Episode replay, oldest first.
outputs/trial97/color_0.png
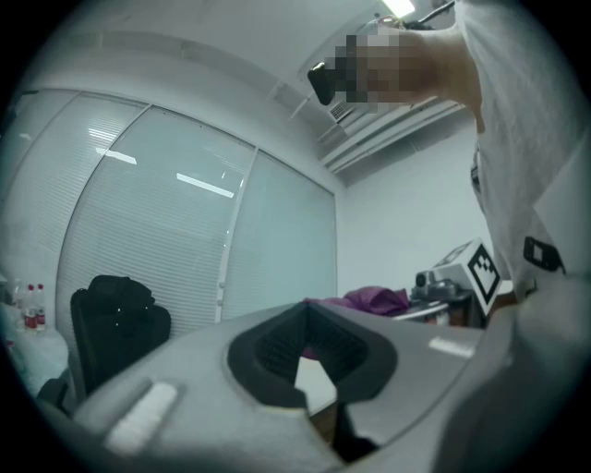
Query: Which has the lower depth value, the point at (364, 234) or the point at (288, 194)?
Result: point at (288, 194)
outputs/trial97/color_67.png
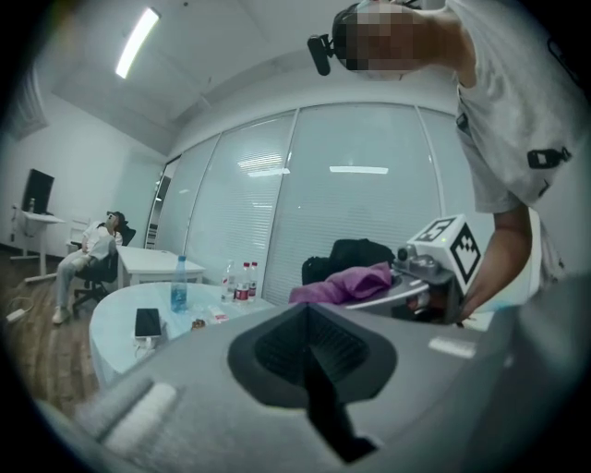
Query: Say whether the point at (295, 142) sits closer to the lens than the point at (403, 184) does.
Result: no
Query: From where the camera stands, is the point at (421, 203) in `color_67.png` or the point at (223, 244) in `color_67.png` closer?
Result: point at (421, 203) in `color_67.png`
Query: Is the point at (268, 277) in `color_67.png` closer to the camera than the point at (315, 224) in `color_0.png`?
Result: yes
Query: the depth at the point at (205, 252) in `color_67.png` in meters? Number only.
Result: 1.2
